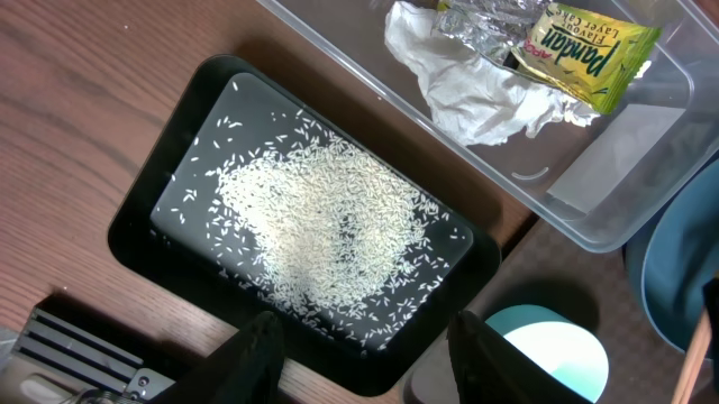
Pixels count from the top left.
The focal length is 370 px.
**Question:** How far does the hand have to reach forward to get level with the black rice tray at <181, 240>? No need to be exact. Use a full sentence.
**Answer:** Measured along the approach axis, the fingertips are short of the black rice tray at <181, 240> by 20 centimeters.

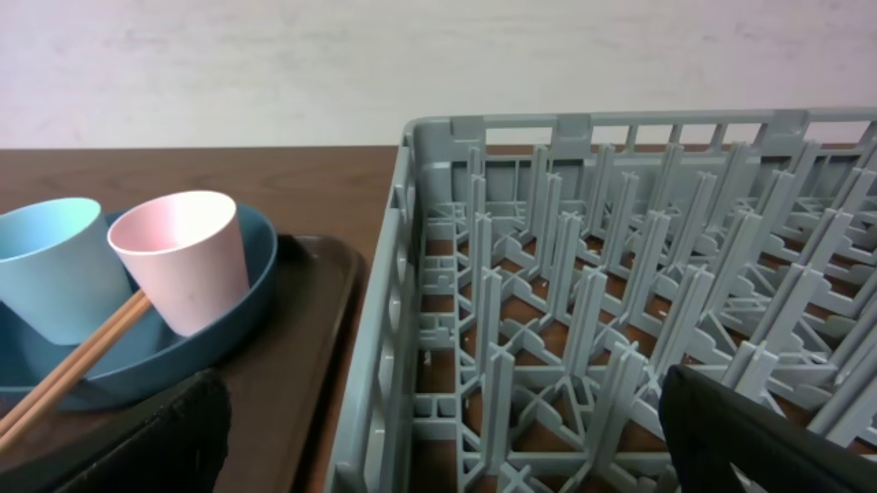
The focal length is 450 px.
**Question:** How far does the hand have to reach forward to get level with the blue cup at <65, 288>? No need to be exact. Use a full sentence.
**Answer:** Measured along the approach axis, the fingertips are short of the blue cup at <65, 288> by 17 centimeters.

